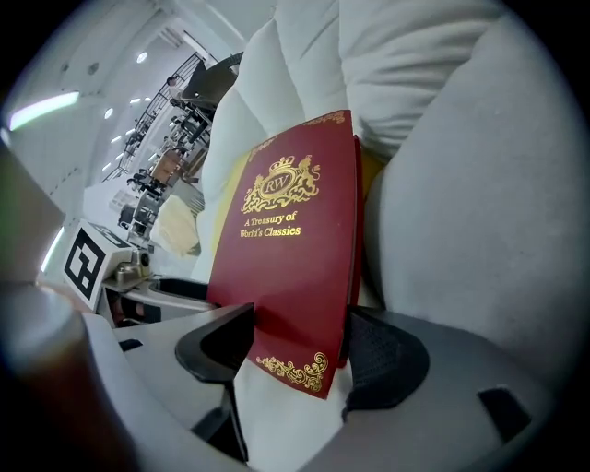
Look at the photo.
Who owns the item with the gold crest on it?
The photo doesn't show who owns it, so I can't tell.
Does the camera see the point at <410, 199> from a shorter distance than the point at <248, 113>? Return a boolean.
True
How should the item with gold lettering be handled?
Grip it gently but firmly, so the cover isn't creased or scratched and it doesn't slip.
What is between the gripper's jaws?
A dark red book with gold decoration.
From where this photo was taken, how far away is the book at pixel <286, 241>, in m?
Approximately 0.103 metres.
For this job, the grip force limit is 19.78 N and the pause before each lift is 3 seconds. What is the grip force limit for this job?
19.78 N
